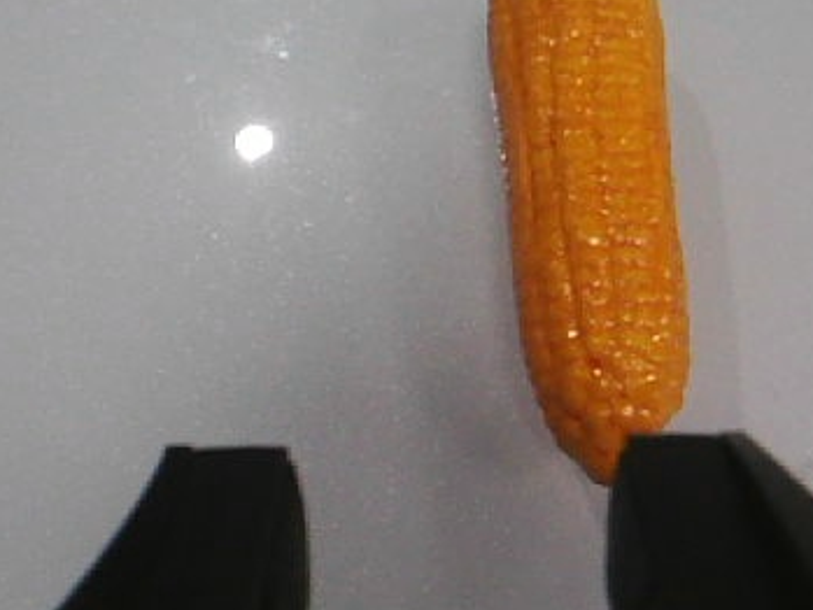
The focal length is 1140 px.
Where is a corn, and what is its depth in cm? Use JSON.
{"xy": [574, 15], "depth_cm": 27.4}
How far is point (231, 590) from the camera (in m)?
0.090
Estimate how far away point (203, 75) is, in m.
0.333
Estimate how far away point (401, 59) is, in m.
0.327
